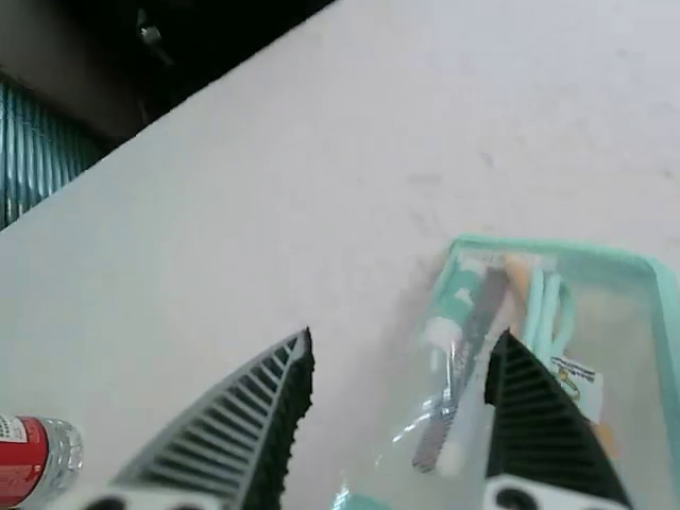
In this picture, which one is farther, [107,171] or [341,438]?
[107,171]

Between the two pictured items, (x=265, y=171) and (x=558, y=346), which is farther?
(x=265, y=171)

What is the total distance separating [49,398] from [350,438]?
0.288 meters

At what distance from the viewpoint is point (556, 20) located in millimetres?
351

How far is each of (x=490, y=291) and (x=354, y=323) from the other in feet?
0.305

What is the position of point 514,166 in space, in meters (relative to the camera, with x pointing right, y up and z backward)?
(0.118, 0.062, -0.325)

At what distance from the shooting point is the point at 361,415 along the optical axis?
308 millimetres

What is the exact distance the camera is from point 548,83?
0.337 m

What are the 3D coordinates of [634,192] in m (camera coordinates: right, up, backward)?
(0.177, 0.039, -0.290)

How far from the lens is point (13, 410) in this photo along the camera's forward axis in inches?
17.27

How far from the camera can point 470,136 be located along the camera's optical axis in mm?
346

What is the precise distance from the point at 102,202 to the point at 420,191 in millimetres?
329

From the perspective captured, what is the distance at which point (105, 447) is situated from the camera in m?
0.382

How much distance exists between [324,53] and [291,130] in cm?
7.9

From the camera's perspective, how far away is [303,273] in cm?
36.2

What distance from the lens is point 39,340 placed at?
1.493 feet

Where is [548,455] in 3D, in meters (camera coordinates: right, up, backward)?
(0.035, -0.033, -0.081)

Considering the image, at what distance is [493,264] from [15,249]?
1.631 feet

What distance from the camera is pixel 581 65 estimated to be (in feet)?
1.090

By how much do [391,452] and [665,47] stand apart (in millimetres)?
315

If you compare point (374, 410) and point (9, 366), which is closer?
point (374, 410)
